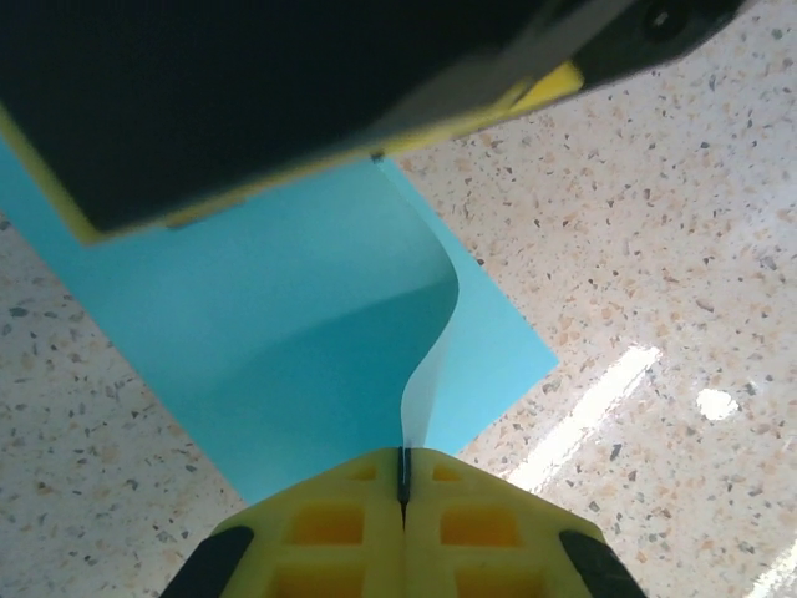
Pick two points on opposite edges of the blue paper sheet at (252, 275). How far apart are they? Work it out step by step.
Real span ~ 9.8 cm
Opposite edges: (139, 371), (388, 162)
Span in pixels = sqrt((388 - 139)**2 + (371 - 162)**2) = 325 px
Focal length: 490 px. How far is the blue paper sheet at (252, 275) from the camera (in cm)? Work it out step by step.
Distance from the camera = focal length * real span / span in pixels = 490 * 9.8 / 325 = 14.8 cm
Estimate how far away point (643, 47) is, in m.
0.073
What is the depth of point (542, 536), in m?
0.061
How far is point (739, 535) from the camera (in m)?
0.150
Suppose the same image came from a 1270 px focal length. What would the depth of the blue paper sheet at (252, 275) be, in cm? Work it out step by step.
Distance from the camera = focal length * real span / span in pixels = 1270 * 9.8 / 325 = 38.3 cm
